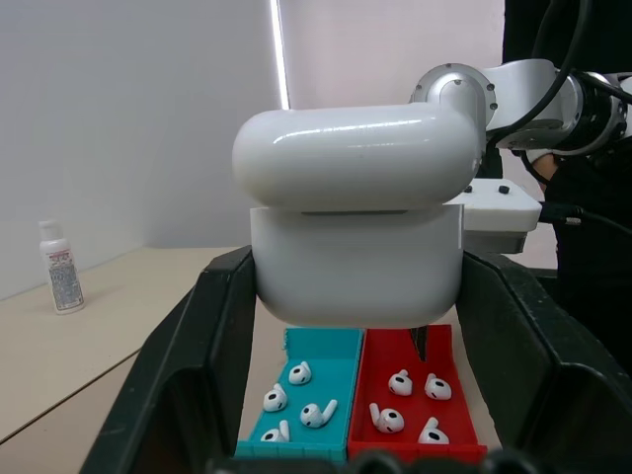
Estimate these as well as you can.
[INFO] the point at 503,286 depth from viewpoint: 0.07 metres
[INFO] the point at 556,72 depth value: 0.26 metres
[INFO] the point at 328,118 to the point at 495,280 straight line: 0.05 metres
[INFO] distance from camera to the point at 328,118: 0.08 metres
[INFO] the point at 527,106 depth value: 0.25 metres
